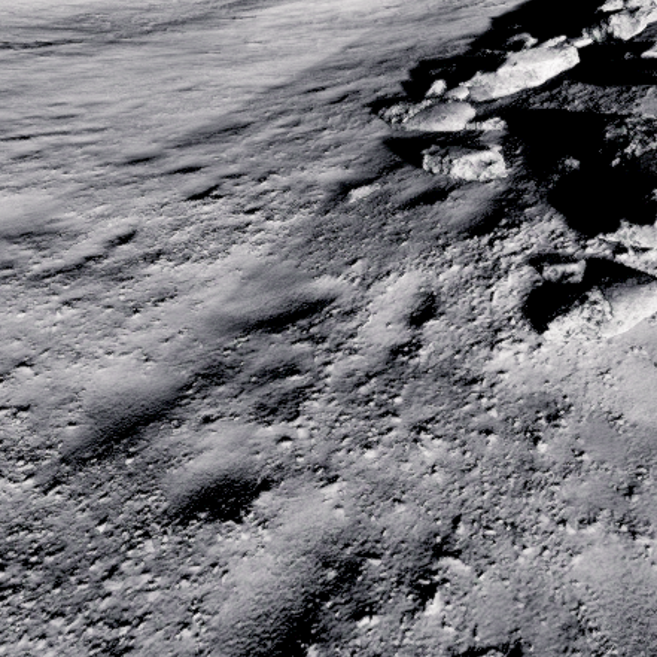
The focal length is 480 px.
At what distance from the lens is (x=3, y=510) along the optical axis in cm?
377

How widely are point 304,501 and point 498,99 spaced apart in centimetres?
720

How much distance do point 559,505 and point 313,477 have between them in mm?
1653

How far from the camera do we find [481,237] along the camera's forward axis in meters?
4.91

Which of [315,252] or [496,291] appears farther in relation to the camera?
[315,252]

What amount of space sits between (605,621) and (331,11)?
1902cm

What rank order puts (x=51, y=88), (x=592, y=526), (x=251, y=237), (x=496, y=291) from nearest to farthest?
(x=592, y=526) → (x=496, y=291) → (x=251, y=237) → (x=51, y=88)

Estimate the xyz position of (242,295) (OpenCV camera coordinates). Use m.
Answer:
(-0.94, -0.39, 5.34)

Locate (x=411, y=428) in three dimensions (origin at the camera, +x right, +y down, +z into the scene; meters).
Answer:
(0.65, 0.75, 3.75)

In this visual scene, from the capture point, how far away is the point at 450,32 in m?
12.2

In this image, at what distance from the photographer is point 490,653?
8.67 feet

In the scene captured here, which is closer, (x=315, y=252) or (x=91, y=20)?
(x=315, y=252)

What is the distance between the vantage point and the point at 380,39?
12.9m

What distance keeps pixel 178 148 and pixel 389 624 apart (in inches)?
322

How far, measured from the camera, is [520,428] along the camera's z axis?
11.8ft

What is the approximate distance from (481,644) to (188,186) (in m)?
6.57

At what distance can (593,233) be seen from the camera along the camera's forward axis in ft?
14.9

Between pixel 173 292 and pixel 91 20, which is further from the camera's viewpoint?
pixel 91 20

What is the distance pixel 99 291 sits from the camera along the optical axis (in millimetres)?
5621

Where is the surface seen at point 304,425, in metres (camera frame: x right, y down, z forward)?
(-0.18, 0.75, 3.93)

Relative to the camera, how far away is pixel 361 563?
121 inches

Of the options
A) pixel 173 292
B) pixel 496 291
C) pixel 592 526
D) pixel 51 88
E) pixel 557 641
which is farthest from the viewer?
pixel 51 88

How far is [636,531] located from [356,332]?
2596mm
